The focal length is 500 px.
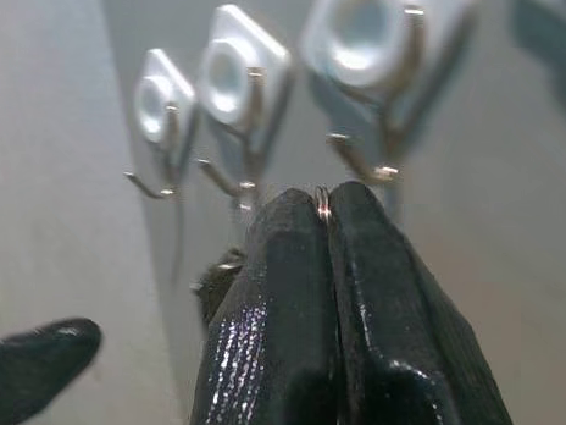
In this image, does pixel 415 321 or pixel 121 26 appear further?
pixel 121 26

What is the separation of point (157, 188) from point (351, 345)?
190 mm

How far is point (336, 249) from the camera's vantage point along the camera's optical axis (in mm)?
75

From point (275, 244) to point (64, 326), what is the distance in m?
0.16

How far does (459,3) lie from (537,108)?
0.03 m

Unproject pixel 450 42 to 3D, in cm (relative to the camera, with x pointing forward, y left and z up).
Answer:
(11.2, -4.0, 4.0)

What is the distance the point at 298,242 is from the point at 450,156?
0.07 metres

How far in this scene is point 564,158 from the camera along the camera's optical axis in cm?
10.1

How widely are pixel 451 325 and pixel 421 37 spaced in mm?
77

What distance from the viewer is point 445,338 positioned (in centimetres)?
6.1

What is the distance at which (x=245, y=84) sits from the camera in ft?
0.54

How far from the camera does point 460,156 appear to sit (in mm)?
119

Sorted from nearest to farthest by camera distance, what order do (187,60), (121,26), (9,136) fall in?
(187,60) → (121,26) → (9,136)

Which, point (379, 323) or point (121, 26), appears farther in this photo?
point (121, 26)

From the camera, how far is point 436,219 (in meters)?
0.13

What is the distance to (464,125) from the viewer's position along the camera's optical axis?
11.7 centimetres

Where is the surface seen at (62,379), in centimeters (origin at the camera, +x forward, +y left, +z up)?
(19.8, 8.7, -6.6)

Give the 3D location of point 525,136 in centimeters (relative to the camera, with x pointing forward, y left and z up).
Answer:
(10.6, -5.4, 1.7)

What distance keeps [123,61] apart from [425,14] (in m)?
0.19

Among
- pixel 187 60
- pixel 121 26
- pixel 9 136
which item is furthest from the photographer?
pixel 9 136

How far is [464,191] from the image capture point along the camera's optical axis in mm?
119

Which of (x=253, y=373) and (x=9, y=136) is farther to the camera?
(x=9, y=136)

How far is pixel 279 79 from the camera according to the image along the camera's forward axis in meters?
0.16
